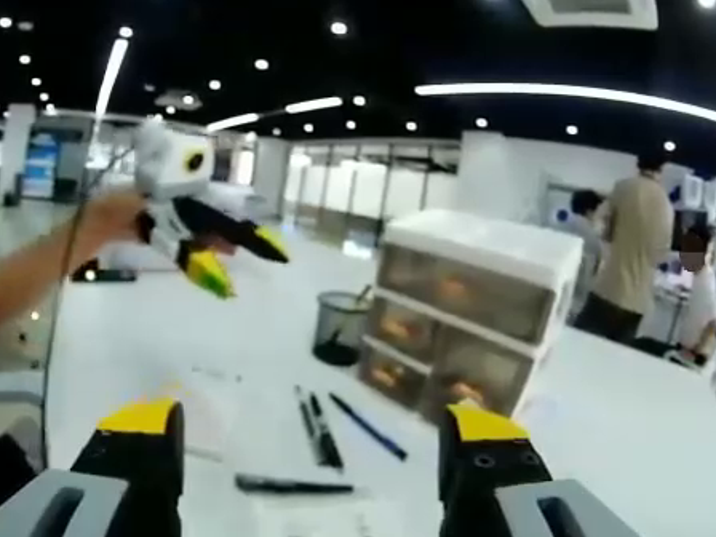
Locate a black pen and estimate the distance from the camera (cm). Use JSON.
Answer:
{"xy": [293, 486], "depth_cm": 24.6}

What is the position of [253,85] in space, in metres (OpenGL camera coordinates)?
(-1.453, 2.638, -4.205)

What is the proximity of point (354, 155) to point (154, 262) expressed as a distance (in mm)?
4567

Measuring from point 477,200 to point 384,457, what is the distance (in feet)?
16.53

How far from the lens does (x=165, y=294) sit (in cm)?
62.8

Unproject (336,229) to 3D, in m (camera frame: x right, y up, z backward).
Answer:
(-0.325, 0.591, -5.113)

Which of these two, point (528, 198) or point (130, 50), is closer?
point (130, 50)

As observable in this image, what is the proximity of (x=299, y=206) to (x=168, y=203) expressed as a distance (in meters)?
4.82

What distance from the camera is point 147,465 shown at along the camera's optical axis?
6.2cm

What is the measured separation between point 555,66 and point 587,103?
110.9 cm

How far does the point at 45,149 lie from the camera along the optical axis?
355.9 cm

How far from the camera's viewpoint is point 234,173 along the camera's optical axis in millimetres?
4631

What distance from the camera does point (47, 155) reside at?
3.60 m

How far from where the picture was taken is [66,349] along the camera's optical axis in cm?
33.0

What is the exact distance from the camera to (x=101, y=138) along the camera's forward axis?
401.2 centimetres

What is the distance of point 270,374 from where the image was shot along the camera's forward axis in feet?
1.42

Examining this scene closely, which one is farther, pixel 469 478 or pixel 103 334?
pixel 103 334

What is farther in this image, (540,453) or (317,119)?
(317,119)
